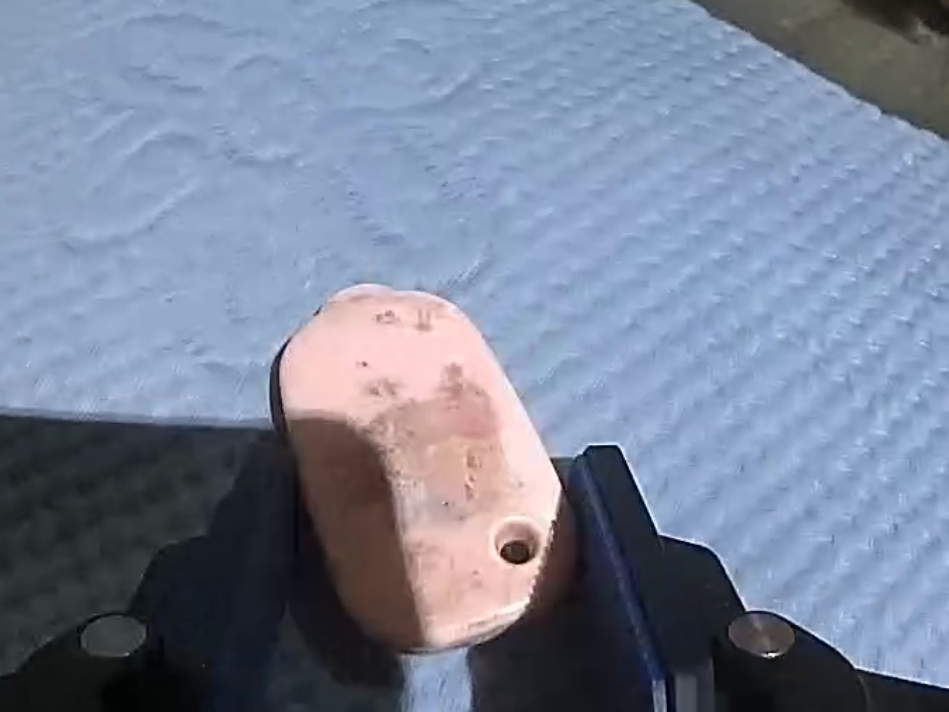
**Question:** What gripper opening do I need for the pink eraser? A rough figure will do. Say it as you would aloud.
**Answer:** Three centimetres

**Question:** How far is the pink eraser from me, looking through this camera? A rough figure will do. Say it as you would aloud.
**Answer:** Eleven centimetres

